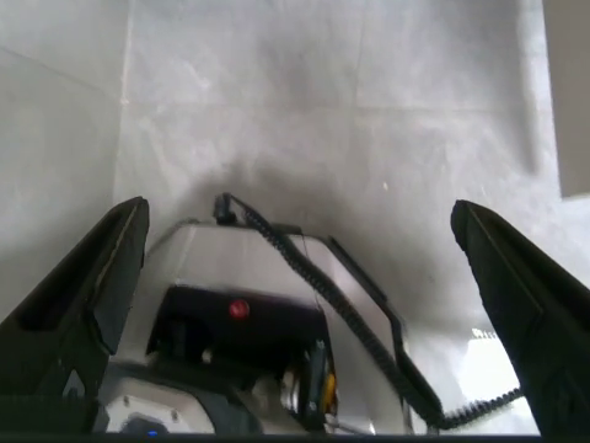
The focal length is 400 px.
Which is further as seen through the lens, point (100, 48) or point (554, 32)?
point (100, 48)

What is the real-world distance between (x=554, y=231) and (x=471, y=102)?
10.56 inches

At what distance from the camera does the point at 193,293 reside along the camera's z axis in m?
0.623

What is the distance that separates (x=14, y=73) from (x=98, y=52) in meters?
0.220

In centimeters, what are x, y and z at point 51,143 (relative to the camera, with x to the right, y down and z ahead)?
(-49.2, -15.8, 78.3)

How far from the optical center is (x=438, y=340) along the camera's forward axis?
780 mm

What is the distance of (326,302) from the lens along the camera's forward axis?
556 mm

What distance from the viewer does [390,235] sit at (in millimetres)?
788

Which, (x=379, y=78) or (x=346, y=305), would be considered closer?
(x=346, y=305)

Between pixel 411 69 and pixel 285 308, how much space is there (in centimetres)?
51.5

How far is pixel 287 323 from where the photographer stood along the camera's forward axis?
0.580 m

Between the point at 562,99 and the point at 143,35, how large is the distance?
0.871 metres

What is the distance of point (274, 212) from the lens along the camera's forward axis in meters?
0.848

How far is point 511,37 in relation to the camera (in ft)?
2.377

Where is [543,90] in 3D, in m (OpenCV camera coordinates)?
(0.428, -0.226, 0.710)

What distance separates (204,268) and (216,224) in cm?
7.1

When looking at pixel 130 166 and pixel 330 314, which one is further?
pixel 130 166

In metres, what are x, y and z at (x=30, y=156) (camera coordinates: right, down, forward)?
(-0.509, -0.124, 0.743)

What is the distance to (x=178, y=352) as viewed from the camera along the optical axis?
0.635m

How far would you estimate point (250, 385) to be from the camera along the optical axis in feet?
1.727

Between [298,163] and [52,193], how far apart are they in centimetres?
51.1
